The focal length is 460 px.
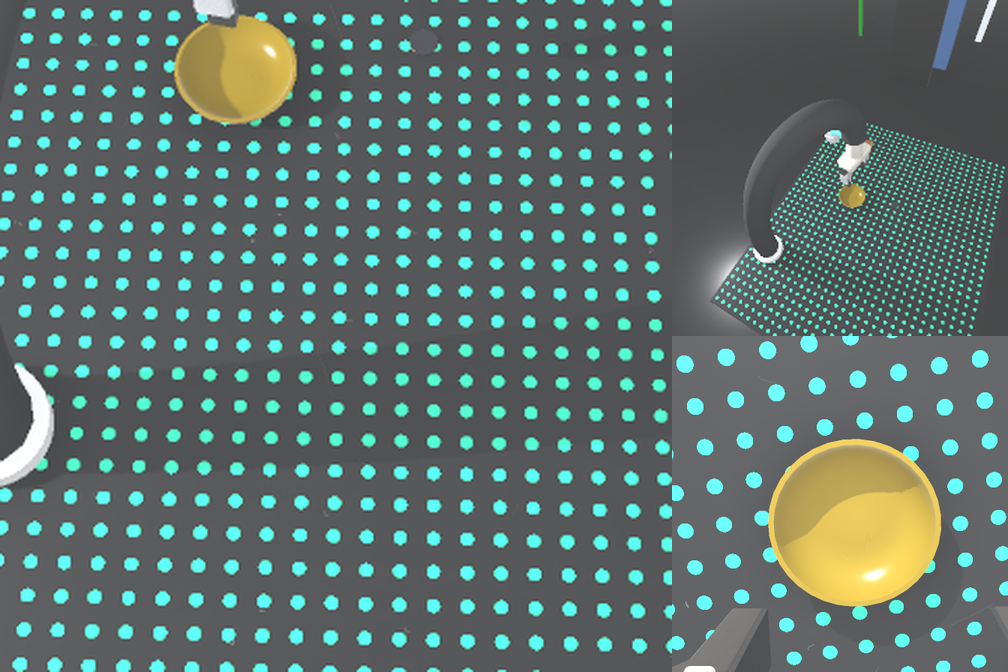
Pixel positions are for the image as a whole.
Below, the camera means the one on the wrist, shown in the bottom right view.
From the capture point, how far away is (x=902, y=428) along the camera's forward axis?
26.1cm

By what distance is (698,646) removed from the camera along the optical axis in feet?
0.98

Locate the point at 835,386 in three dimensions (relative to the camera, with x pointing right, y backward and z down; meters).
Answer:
(-0.002, -0.259, -0.066)

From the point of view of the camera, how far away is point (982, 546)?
0.895ft

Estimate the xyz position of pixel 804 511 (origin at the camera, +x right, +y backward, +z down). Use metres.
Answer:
(-0.020, -0.270, 0.005)

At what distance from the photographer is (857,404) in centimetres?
26.1

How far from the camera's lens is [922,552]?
0.26 meters

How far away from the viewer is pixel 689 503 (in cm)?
27.9

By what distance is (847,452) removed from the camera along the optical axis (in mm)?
254

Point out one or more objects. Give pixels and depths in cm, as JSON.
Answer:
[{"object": "bowl", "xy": [854, 523], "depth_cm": 27.1}]

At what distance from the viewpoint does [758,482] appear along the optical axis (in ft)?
0.90
